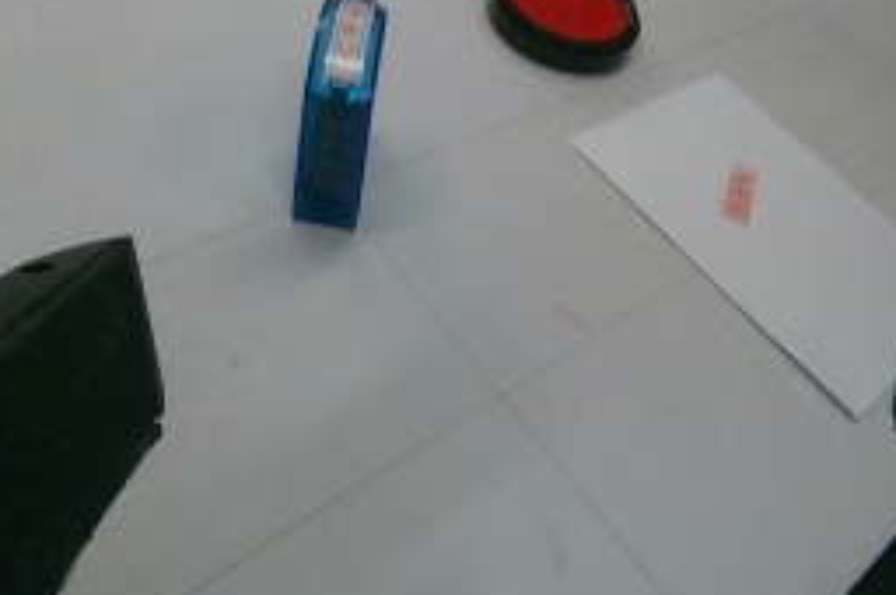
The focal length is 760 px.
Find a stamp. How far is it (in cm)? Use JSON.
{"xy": [334, 113], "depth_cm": 21.3}
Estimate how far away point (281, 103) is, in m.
0.275
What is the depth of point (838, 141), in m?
0.349
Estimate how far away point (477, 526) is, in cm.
20.6
